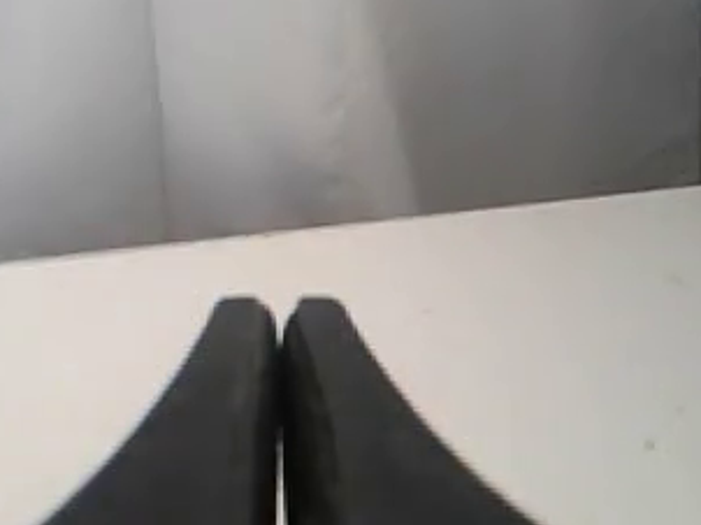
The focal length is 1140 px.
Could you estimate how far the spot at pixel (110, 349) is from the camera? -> around 65.5 centimeters
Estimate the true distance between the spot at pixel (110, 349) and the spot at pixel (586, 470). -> around 27.1 centimeters
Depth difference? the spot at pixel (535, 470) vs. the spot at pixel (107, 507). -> around 45.8 centimeters
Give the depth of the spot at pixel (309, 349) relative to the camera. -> around 11.4 centimeters
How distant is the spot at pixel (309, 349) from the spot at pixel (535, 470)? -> around 44.3 centimeters
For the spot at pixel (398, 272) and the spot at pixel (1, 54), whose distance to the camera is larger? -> the spot at pixel (1, 54)
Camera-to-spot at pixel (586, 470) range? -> around 53.8 centimeters
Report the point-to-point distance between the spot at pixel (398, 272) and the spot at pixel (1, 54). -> around 36.4 centimeters
